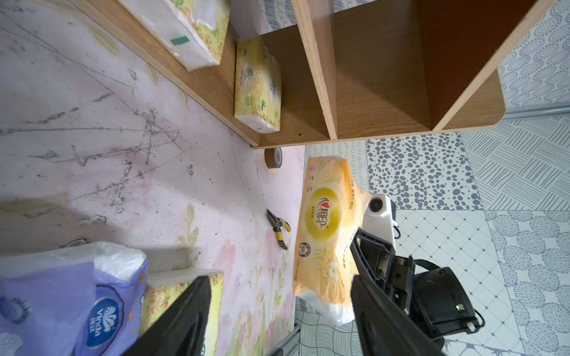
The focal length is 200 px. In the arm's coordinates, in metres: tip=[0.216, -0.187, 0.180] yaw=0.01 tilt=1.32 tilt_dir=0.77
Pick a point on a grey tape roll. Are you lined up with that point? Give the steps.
Grey tape roll: pixel (273, 157)
Spot straight below the gripper: (104, 269)
Error right in the picture ~ 0.318 m
Error up in the picture ~ 0.181 m
Picture right, in the arm's axes = (cos(yaw), sin(yaw)) = (cos(0.01), sin(0.01)) = (1.000, 0.010)
Picture up, in the arm's axes = (-sin(yaw), cos(yaw)) = (-0.010, 1.000)
Move = error right * picture right + error up * picture up = 0.318 * (1.000, 0.010) + 0.181 * (-0.010, 1.000) = (0.316, 0.184) m
Target = tip + move = (0.216, -0.187) + (0.316, 0.184) = (0.532, -0.003) m
Length of the move = sqrt(0.316**2 + 0.184**2) = 0.366 m
Lined up (within 0.02 m)? 0.366 >= 0.02, so no
